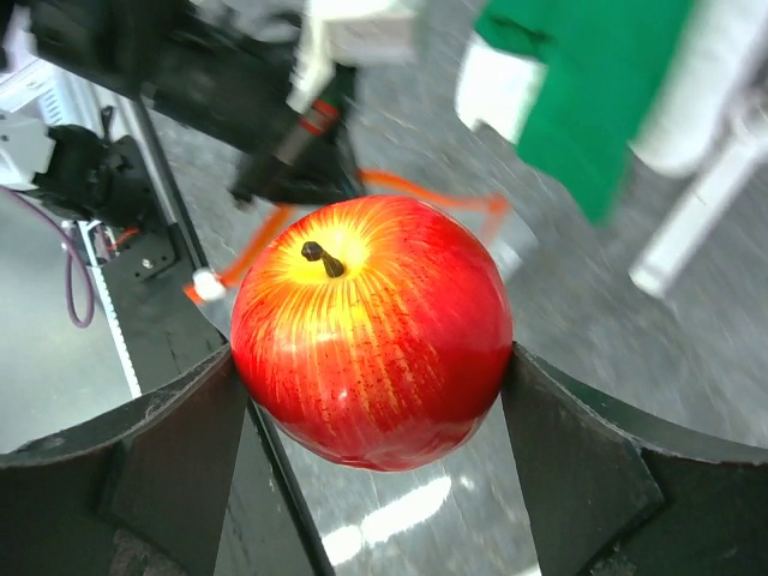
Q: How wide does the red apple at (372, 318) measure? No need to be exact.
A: 74 mm
